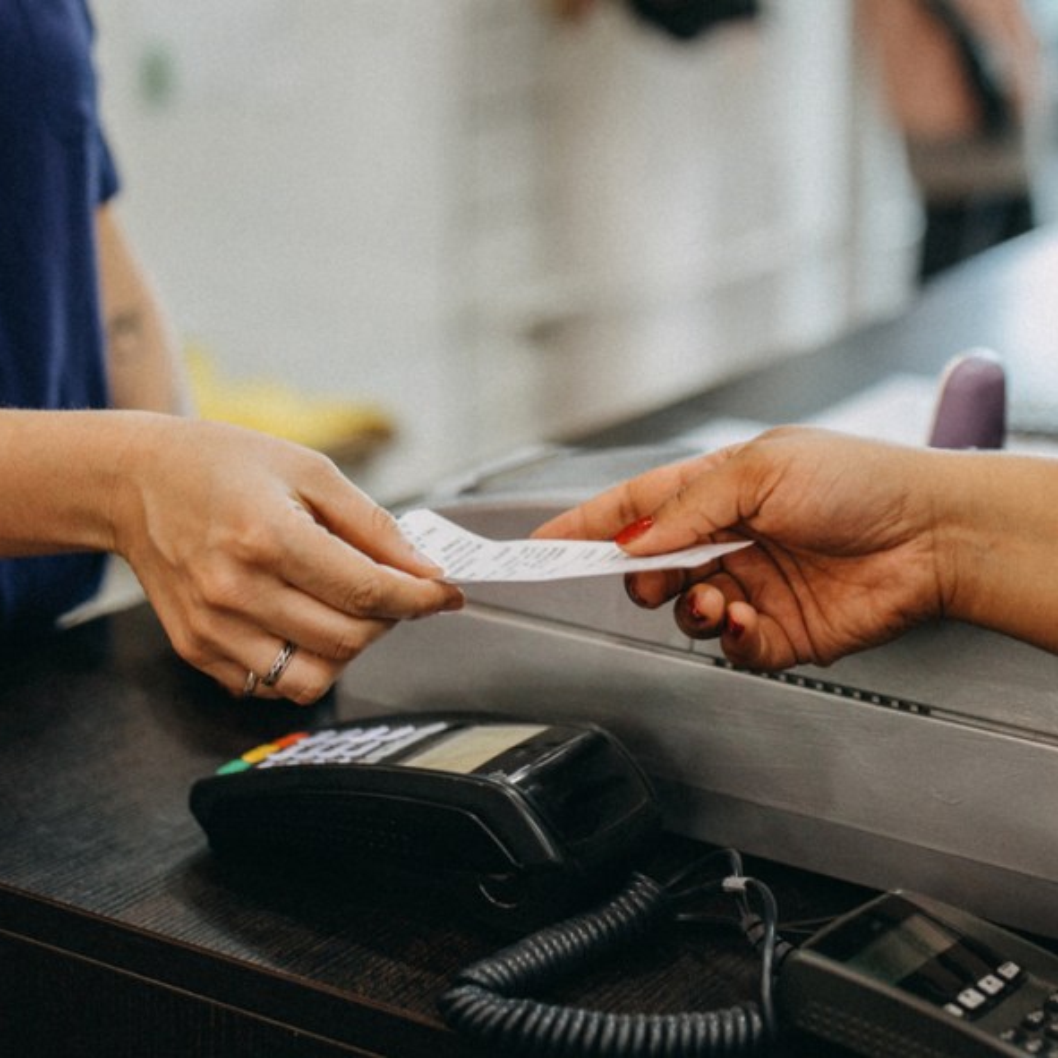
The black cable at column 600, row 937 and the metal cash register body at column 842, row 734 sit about 14 cm from each other.
